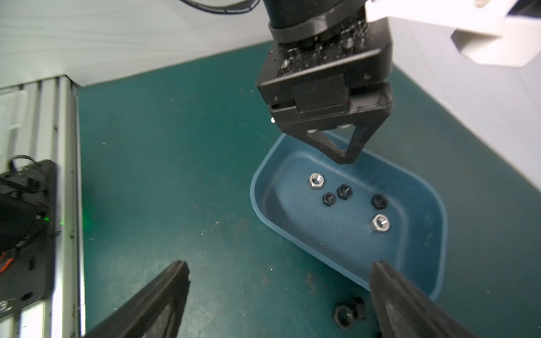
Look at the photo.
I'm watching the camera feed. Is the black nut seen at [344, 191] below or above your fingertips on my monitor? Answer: Above.
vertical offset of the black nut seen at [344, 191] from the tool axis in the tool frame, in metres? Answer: Down 0.094 m.
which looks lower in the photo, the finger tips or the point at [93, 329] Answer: The point at [93, 329].
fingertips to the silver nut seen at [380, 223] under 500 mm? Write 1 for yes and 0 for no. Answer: 1
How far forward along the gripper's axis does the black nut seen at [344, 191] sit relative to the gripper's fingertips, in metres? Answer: 0.208 m.
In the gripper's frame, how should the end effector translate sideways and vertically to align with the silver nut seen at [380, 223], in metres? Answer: Right 0.166 m, down 0.126 m.
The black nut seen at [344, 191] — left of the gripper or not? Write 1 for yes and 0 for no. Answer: 0
